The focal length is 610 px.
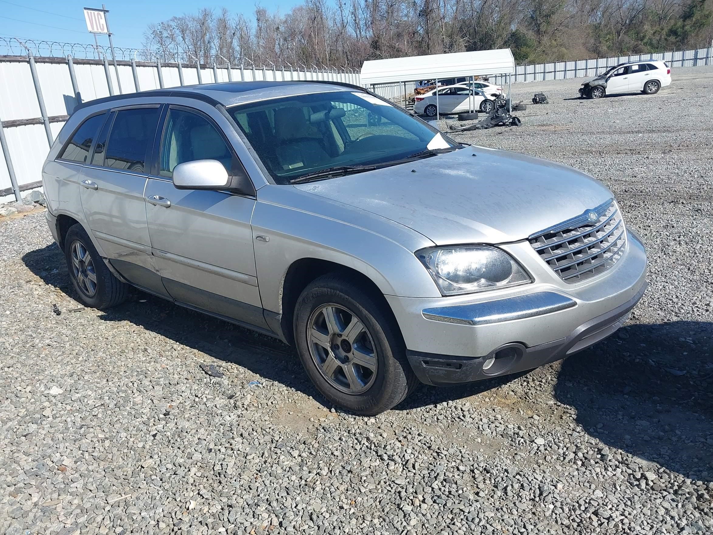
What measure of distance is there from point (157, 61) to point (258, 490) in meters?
15.9

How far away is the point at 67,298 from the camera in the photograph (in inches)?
238

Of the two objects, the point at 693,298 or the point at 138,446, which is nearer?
the point at 138,446

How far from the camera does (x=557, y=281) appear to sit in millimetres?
3090

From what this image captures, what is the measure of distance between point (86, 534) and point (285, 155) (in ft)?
7.96

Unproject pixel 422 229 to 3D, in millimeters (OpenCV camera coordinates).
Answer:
(332, -191, 3069)

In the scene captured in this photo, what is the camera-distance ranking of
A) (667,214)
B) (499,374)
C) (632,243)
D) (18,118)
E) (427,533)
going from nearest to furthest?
(427,533) → (499,374) → (632,243) → (667,214) → (18,118)

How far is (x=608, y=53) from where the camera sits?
77.6m

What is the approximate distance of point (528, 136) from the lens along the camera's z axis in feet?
57.8

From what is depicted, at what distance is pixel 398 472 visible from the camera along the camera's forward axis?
3.05m

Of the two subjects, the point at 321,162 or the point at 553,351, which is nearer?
the point at 553,351

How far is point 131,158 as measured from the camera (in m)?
4.75

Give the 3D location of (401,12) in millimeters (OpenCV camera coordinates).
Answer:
(5650, -31923, 76072)

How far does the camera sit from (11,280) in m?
6.72

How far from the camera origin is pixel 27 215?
10880mm

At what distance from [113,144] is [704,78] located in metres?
45.5

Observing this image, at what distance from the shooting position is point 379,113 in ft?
15.7

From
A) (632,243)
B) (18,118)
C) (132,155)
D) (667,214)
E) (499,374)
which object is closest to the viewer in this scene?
(499,374)

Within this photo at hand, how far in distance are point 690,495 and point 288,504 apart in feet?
5.94

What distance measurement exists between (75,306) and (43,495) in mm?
3086

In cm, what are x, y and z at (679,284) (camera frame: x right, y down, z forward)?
(271, 14, 516)

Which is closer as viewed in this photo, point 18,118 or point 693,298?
point 693,298

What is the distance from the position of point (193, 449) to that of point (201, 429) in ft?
0.65
